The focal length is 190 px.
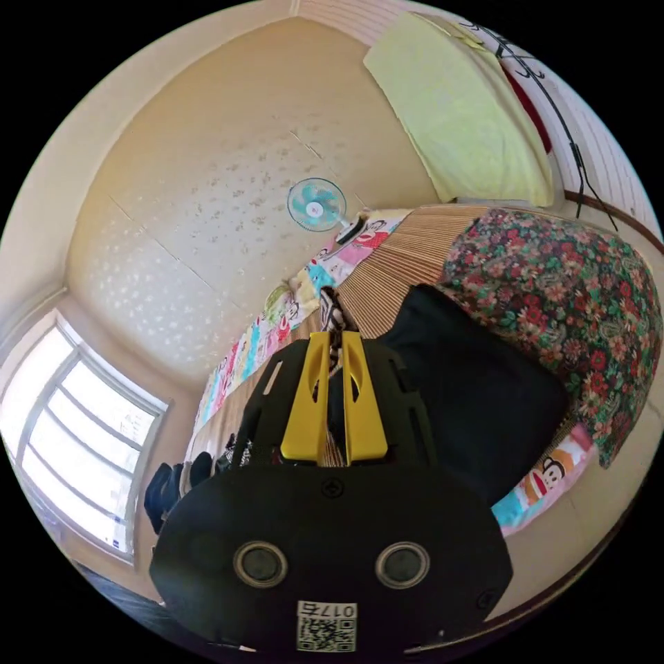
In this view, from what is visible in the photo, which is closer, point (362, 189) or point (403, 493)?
point (403, 493)

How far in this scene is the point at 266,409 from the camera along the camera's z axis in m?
0.07

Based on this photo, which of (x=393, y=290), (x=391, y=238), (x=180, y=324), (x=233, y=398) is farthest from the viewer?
(x=180, y=324)

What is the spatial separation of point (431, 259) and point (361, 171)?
1.17m

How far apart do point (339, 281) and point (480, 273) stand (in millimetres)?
577

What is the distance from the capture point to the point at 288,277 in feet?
4.68

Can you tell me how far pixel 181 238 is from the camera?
1.06m

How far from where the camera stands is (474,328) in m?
0.24

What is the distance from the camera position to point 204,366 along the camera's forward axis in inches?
66.16

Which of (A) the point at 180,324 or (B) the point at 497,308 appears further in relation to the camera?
(A) the point at 180,324

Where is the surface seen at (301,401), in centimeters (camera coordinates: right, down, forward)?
(-1.3, 2.5, 7.6)

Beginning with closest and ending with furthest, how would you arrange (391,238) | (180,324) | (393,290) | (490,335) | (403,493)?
1. (403,493)
2. (490,335)
3. (393,290)
4. (391,238)
5. (180,324)

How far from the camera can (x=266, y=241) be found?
1.25m

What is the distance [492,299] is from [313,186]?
3.389 feet

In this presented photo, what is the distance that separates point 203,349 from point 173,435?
91.5 centimetres

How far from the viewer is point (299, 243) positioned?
1.30 metres

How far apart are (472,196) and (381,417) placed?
5.887ft

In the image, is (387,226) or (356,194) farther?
(356,194)

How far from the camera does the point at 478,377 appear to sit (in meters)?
0.22

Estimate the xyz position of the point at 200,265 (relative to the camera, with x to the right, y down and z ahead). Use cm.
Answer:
(-100.4, -55.4, 121.3)

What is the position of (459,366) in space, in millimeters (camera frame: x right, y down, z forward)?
(183, 40, 244)

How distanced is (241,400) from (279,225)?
1153 millimetres

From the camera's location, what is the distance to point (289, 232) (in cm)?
124.6
